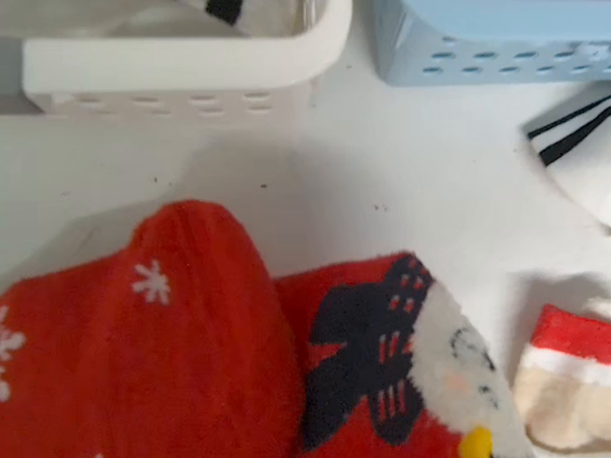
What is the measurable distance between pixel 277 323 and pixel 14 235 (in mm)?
92

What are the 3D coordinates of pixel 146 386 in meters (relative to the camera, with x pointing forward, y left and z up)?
(0.174, 0.040, -0.039)

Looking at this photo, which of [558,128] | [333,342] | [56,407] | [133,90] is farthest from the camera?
[558,128]

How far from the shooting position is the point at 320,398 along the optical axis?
159 mm

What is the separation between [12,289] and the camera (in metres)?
0.196

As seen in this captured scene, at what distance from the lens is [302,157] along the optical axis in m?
0.211

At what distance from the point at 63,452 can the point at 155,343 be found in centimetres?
3.6

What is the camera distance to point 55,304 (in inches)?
7.48

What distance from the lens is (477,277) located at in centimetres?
20.7

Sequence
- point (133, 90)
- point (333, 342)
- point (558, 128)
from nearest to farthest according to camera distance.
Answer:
point (133, 90) → point (333, 342) → point (558, 128)

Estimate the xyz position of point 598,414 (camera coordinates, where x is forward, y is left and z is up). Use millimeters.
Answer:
(192, -107, -65)

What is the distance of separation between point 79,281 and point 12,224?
0.032 meters

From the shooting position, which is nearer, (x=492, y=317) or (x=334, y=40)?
(x=334, y=40)

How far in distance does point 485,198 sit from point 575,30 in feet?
0.289

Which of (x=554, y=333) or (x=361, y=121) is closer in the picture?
(x=554, y=333)

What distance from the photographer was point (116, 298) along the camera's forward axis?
180 millimetres

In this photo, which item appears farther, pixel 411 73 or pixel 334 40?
pixel 411 73

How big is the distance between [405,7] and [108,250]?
0.126 metres

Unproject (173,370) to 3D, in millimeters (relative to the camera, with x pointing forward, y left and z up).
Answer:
(172, 33, -35)

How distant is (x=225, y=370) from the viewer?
16.6cm

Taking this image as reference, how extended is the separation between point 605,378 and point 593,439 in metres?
0.021

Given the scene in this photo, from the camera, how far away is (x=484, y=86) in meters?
0.213

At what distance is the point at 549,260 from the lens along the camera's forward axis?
20.7cm
